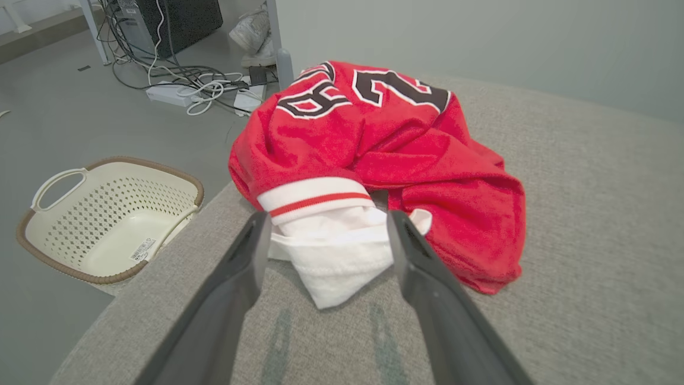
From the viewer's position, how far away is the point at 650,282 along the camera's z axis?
14.7cm

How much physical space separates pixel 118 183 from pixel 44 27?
1822 millimetres

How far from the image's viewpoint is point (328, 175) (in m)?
0.15

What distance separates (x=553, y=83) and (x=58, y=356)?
1035mm

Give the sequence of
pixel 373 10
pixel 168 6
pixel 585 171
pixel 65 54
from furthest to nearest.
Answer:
pixel 65 54 → pixel 168 6 → pixel 373 10 → pixel 585 171

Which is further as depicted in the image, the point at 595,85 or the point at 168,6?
the point at 168,6

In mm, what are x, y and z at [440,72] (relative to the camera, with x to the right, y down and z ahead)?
(207, -252, 618)

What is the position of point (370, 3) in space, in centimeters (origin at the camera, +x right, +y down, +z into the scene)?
(5.7, -38.1, 59.1)

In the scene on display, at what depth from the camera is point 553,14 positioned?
1.562 ft

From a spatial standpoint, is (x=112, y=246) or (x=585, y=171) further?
(x=112, y=246)

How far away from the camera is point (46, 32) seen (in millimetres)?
1581

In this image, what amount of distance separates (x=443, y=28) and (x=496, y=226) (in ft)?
1.76

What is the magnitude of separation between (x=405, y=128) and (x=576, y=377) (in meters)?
0.15

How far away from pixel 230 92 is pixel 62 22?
150.3 centimetres

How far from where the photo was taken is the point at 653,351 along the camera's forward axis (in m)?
0.12

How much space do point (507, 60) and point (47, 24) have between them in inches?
95.06

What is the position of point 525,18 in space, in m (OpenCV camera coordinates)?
(0.313, -0.299, 0.497)

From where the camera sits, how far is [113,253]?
594 mm

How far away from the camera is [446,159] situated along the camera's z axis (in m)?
0.18

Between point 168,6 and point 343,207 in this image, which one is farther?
point 168,6

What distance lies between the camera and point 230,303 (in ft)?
0.23

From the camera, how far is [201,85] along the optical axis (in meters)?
1.10

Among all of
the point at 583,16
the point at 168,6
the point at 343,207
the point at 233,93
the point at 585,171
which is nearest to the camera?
the point at 343,207
